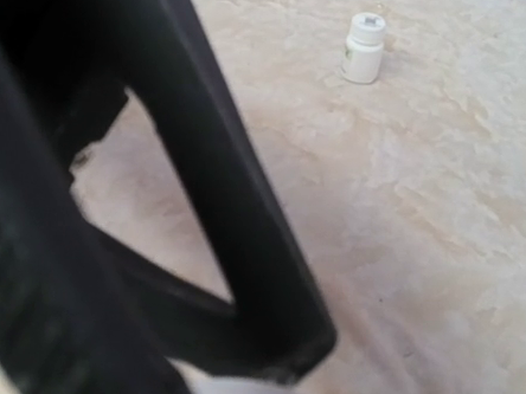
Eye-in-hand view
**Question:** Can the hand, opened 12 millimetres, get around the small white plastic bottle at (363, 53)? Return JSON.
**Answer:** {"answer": false}

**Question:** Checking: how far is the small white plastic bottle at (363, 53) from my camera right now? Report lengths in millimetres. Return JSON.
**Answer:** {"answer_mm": 435}

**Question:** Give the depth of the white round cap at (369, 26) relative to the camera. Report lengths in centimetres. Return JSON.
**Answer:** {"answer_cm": 42.4}

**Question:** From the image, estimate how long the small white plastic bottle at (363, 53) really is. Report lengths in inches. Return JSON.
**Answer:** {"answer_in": 2.1}

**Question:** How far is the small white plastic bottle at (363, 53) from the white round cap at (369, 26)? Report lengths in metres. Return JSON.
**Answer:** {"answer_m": 0.021}

